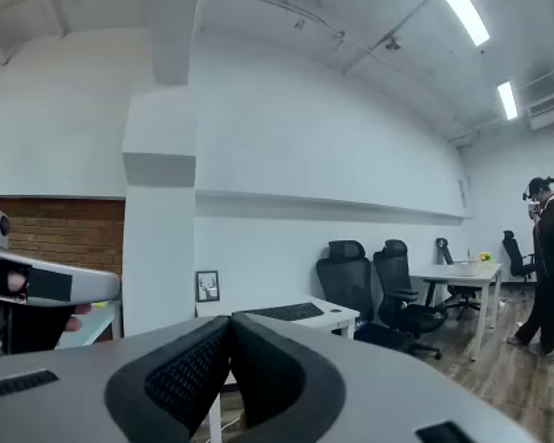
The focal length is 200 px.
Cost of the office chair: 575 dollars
Input: How far does the keyboard at (288, 312) lie from the point of view of this shot? No need to be exact. Tell me briefly.
Output: About 1.0 metres.
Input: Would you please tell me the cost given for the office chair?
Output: 575 dollars
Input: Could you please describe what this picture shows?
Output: It is a wide-angle view from a gripper of a white-walled office with white desks, black office chairs, a keyboard, a small framed picture, a wood-look floor and a person in dark clothing standing at the right.
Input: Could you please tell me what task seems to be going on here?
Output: A gripper is being held up near an office desk, but the exact task isn't clear from this photo.
